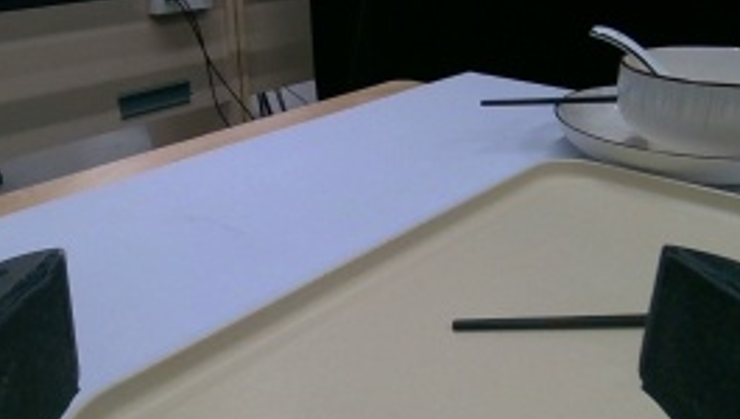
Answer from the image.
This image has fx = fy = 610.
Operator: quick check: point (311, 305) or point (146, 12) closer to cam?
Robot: point (311, 305)
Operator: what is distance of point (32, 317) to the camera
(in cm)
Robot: 7.4
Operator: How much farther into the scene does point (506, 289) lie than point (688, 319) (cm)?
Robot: 22.1
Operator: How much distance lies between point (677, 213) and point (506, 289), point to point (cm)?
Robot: 14.5
